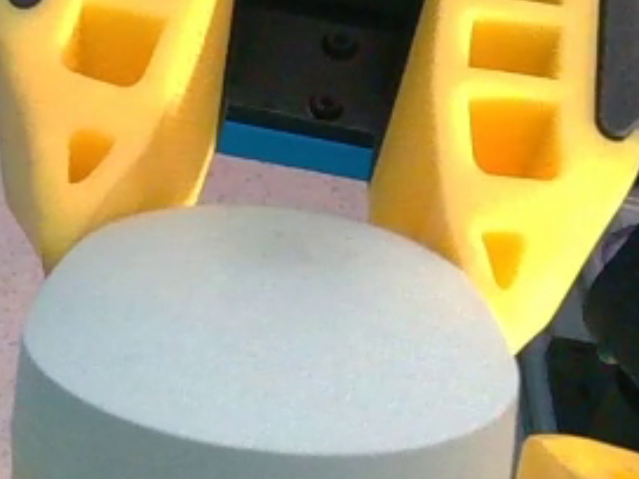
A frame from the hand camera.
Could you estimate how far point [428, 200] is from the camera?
~10.2cm
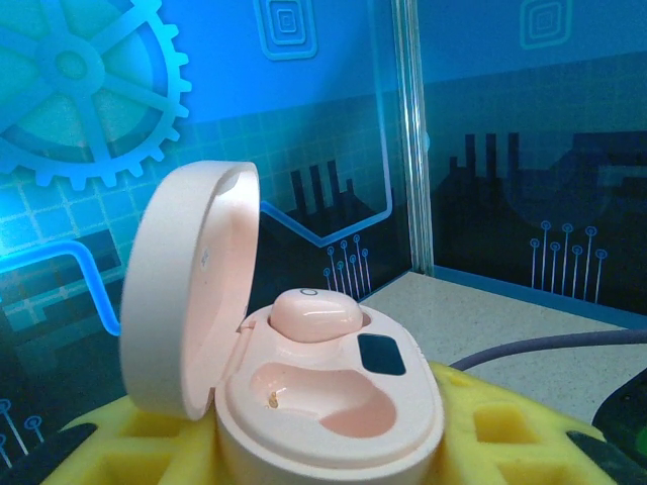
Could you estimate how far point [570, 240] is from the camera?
~69.8cm
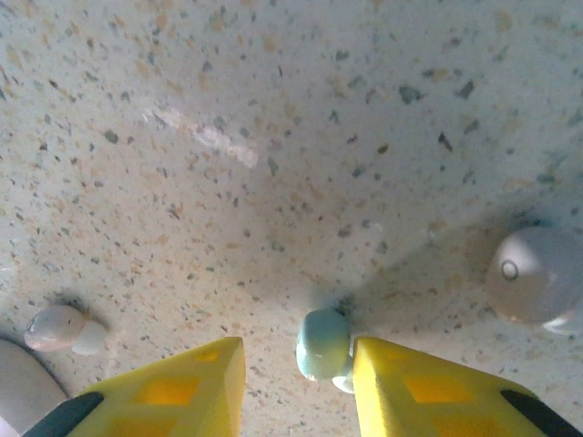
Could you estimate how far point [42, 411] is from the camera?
~15.8cm
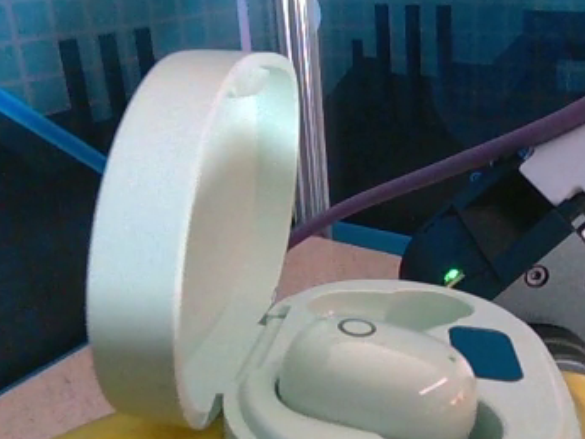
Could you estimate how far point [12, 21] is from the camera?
~61.4cm
